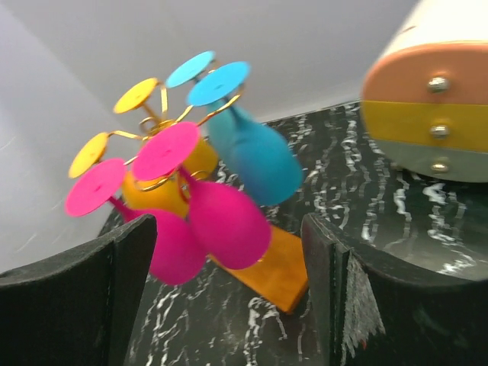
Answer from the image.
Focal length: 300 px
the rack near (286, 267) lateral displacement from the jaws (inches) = right: 3
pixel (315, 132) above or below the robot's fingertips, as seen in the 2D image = above
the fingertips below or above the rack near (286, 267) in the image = above
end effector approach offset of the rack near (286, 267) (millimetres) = 135
